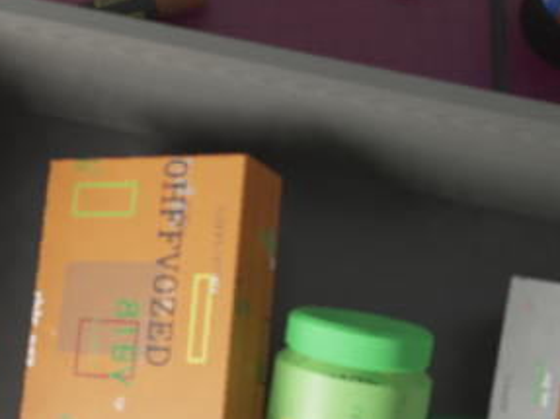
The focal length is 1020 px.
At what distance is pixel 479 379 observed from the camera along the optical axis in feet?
1.588

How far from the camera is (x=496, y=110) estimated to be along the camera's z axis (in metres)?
0.395

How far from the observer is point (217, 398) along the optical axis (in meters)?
0.390

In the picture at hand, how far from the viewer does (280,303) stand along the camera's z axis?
0.492 metres
